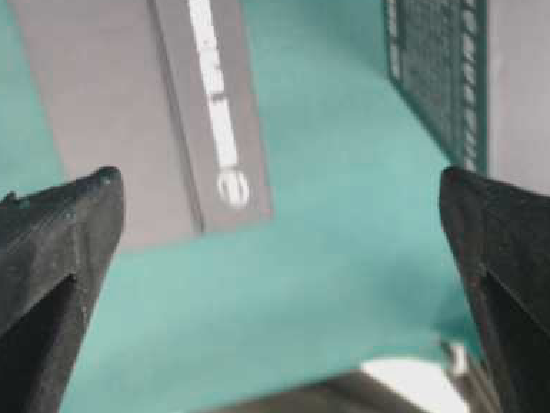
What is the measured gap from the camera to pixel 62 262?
0.144 m

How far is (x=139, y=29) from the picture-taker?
0.705ft

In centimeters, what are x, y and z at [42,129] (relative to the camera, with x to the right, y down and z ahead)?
(-8.3, -2.7, 32.2)

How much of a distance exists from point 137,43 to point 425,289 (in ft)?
0.776

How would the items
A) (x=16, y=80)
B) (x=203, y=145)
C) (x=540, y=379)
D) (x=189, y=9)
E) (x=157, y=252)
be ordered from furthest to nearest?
(x=157, y=252) → (x=16, y=80) → (x=203, y=145) → (x=189, y=9) → (x=540, y=379)

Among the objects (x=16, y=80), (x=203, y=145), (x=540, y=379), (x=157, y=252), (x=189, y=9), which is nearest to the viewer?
(x=540, y=379)

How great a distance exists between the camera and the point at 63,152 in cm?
23.0

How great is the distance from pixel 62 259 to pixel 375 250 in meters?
0.264

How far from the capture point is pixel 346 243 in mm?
390

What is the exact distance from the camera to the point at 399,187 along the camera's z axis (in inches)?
14.94

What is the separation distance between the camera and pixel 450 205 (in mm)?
154

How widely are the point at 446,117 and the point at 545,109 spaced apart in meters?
0.041

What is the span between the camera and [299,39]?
328mm

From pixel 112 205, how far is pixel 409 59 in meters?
0.173

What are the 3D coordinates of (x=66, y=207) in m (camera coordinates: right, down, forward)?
(-0.033, 0.000, 0.144)

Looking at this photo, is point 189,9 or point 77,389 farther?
point 77,389

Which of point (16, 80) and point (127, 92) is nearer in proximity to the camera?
point (127, 92)

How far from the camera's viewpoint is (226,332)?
0.402 meters

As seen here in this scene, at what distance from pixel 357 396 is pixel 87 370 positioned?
132mm

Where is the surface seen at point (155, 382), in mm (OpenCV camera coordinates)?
(-53, 78, 408)

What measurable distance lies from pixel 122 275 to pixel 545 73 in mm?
191

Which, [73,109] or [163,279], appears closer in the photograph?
[73,109]

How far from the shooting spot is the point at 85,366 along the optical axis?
0.392m
